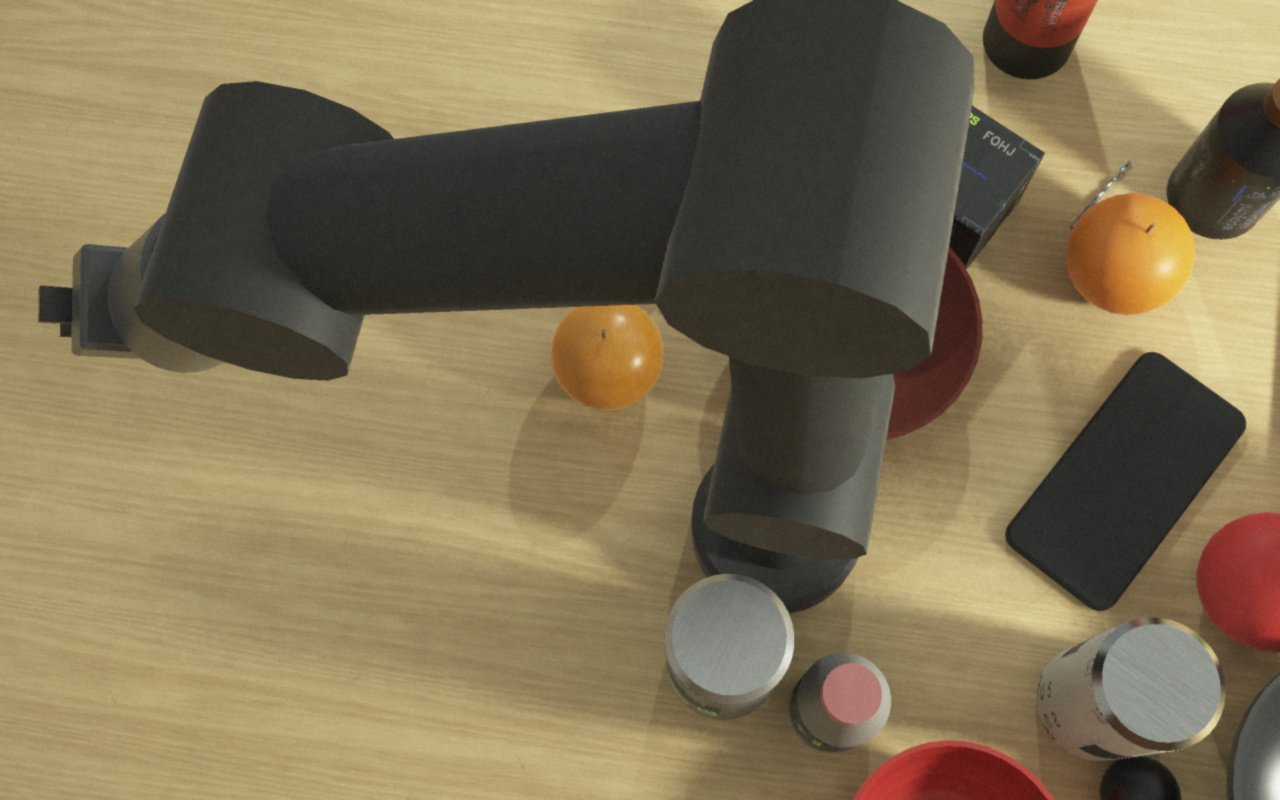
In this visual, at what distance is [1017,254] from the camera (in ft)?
2.921

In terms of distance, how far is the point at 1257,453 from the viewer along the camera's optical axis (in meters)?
0.848

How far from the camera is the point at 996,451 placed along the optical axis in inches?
33.59

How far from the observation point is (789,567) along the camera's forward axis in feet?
2.617

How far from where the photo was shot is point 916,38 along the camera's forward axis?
0.373m

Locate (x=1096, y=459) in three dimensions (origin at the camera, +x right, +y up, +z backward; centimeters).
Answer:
(27.6, -3.6, -84.1)

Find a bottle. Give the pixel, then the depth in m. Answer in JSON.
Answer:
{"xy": [839, 703], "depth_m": 0.703}

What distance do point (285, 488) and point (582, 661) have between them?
21.4 cm

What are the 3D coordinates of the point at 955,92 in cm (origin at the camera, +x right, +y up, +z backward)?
(8.7, 8.5, -38.2)

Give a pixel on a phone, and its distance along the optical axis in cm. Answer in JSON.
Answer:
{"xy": [1125, 481], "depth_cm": 83.7}

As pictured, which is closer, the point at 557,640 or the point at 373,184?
the point at 373,184

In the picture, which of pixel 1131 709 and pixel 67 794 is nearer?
pixel 1131 709

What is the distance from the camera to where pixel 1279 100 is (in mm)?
775

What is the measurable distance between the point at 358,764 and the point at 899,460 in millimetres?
371

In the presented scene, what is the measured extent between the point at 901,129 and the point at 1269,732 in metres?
0.572

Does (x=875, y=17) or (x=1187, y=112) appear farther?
(x=1187, y=112)

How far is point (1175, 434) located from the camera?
2.771 ft

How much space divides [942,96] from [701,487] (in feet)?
1.523

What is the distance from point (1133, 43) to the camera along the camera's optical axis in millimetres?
932
